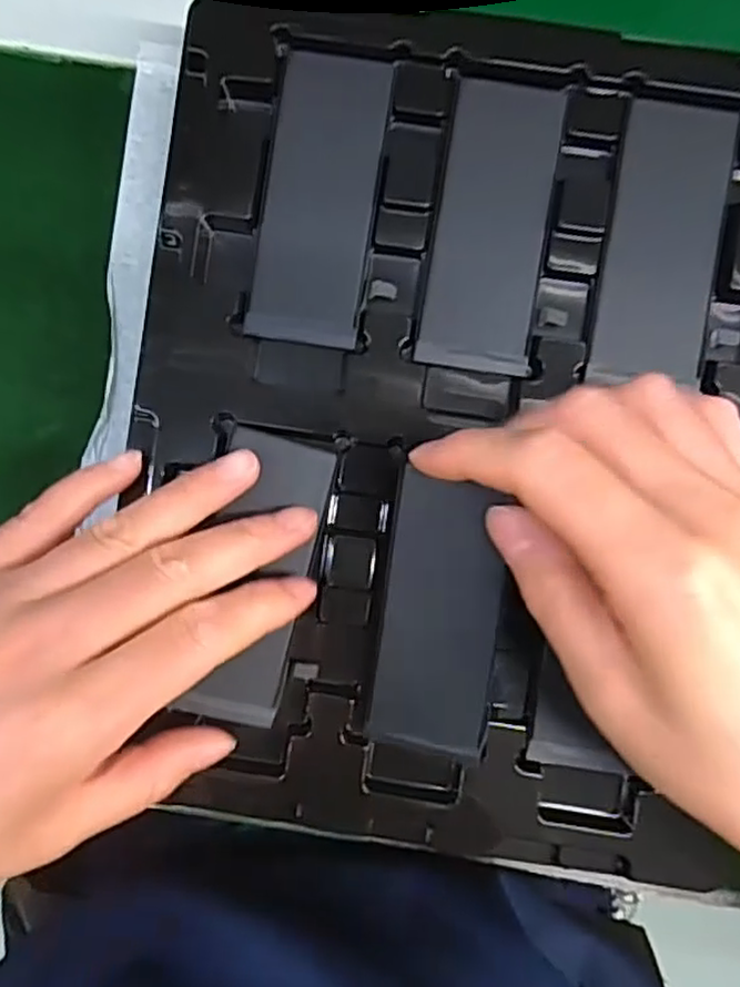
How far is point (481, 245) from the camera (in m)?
0.25
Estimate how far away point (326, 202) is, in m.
0.25
